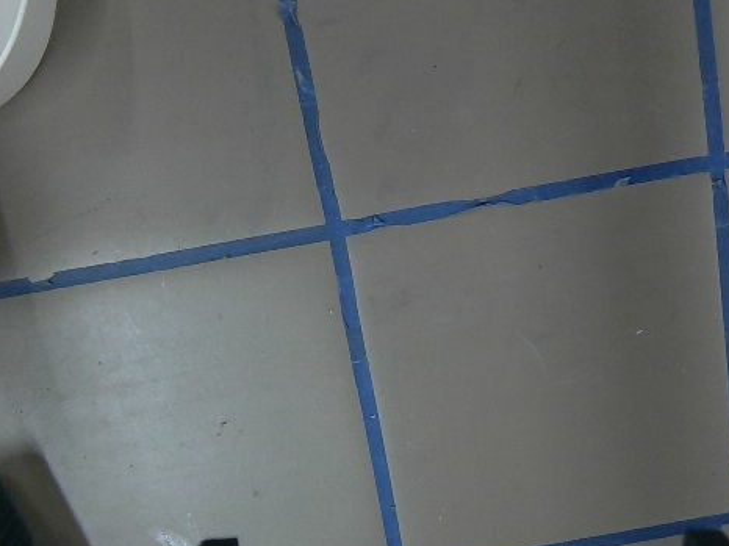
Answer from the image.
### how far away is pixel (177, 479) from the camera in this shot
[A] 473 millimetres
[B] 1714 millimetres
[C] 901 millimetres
[A] 473 millimetres

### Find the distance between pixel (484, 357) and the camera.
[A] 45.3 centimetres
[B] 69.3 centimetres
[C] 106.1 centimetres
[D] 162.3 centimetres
[A] 45.3 centimetres

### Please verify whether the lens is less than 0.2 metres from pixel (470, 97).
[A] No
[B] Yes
[A] No

